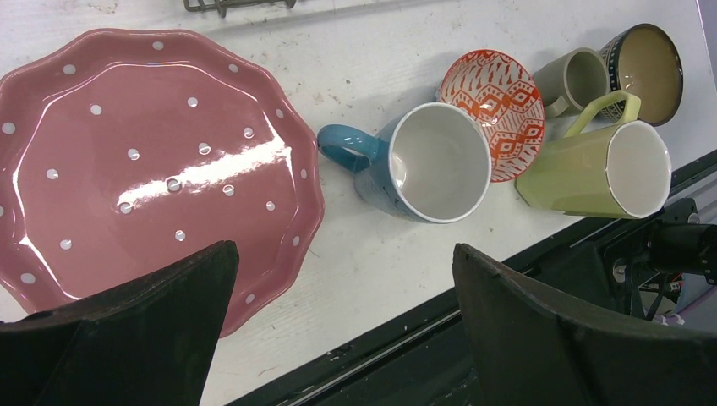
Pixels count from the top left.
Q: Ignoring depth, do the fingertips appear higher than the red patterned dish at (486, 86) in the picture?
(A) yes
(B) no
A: B
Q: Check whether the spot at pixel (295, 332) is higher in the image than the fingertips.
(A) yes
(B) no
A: B
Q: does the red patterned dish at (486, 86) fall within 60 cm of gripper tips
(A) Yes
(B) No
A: A
